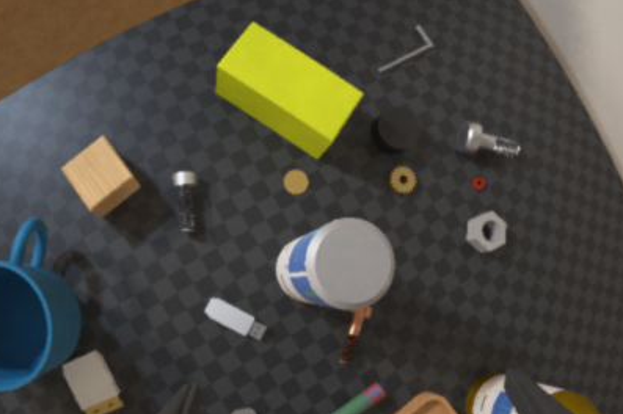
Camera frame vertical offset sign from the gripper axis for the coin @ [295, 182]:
up
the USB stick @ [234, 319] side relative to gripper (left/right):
left
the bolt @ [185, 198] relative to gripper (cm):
left by 11.6; up by 1.1; forward by 22.8
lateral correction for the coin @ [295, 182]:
left
